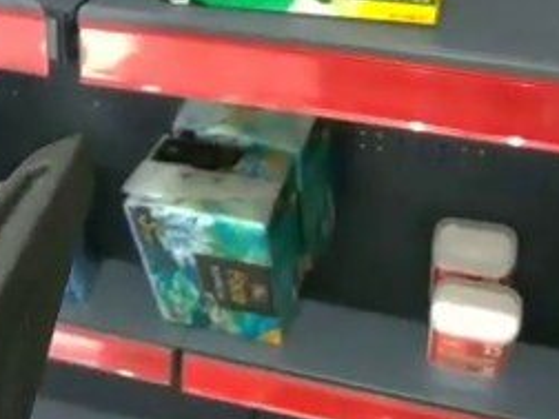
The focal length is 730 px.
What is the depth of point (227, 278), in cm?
65.5
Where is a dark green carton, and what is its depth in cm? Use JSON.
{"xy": [222, 233], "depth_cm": 61.3}
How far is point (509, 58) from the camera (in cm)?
41.1
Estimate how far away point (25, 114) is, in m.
0.934
